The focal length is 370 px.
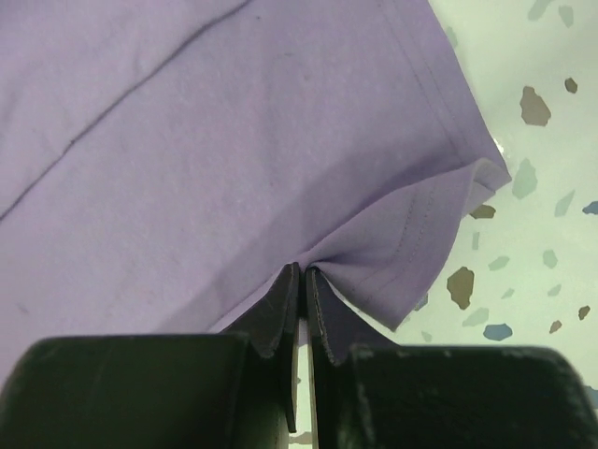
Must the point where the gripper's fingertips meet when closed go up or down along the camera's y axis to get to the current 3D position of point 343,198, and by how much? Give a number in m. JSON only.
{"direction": "up", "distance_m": 0.035}

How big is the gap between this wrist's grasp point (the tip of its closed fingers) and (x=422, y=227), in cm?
6.6

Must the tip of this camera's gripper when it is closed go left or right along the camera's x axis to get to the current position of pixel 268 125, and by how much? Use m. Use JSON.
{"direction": "left", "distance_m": 0.019}

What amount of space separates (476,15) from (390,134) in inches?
2.57

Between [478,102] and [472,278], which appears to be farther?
[472,278]

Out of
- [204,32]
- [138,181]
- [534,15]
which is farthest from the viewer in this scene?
[138,181]

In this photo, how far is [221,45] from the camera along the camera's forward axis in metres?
0.191

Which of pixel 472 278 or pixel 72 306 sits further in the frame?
pixel 72 306

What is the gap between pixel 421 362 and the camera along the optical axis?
0.107ft

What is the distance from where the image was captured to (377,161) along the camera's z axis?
7.75 inches

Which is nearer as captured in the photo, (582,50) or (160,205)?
(582,50)

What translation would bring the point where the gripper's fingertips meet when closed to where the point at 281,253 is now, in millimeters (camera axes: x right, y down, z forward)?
(-14, -4, 73)

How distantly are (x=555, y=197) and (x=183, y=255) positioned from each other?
214 mm

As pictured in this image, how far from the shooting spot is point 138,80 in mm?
203

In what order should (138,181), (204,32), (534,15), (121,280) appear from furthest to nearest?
(121,280) → (138,181) → (204,32) → (534,15)

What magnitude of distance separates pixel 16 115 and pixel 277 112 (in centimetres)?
16.4

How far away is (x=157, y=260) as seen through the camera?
0.238 metres

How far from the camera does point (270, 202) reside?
21.3 centimetres

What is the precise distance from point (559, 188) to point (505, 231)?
0.033 m

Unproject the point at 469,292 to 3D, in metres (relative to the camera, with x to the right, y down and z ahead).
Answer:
(0.094, 0.036, 0.211)

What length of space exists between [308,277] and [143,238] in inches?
5.89

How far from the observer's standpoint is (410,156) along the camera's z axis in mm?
193

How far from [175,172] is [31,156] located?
0.097 m

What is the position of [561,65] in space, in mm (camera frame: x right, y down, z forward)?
(119, -77, 170)

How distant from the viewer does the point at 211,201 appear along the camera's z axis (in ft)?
0.719

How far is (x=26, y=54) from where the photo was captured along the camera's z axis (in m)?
0.209

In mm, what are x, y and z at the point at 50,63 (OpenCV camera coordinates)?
(-147, -96, 209)
